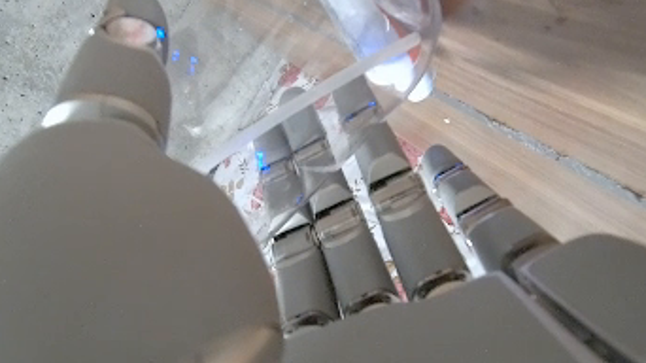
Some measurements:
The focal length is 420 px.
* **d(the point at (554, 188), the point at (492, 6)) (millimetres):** 181
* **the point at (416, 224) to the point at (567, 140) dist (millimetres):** 139
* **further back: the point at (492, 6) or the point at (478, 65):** point at (478, 65)
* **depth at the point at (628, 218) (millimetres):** 249
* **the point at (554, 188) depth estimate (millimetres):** 300
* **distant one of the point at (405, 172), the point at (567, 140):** point at (567, 140)
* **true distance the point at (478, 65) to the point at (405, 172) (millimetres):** 110
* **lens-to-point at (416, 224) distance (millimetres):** 118
